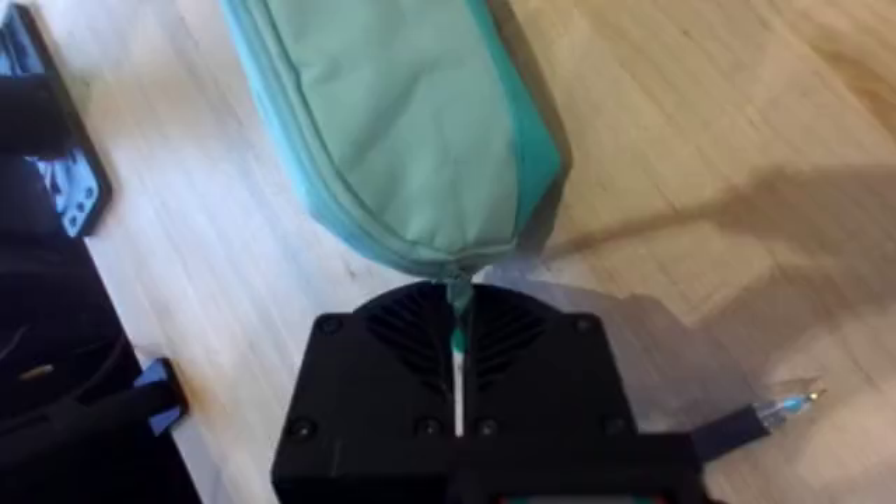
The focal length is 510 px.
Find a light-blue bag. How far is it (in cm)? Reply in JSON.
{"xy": [415, 144], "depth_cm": 18.4}
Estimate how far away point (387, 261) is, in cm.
18.1
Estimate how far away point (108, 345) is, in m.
1.22
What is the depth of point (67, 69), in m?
0.41
